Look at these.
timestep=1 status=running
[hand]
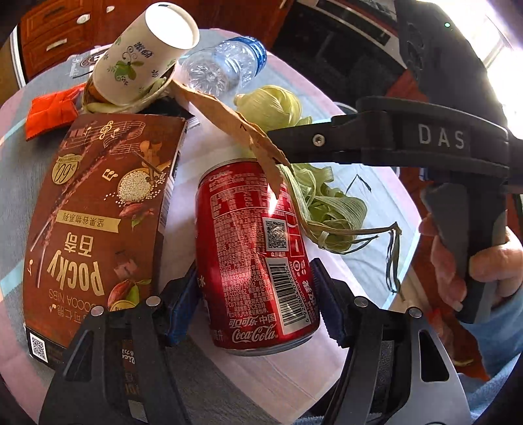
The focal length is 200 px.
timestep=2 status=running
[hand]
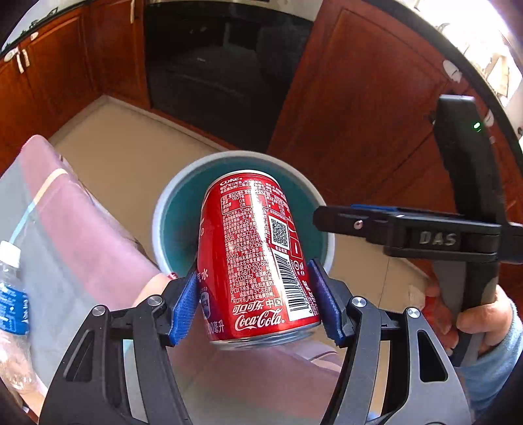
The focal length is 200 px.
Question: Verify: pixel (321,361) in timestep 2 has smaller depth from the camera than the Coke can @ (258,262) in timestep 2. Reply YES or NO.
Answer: NO

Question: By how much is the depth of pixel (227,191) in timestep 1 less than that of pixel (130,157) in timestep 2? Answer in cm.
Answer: 63.8 cm

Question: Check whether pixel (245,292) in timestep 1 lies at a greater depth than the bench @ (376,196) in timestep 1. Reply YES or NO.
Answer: NO

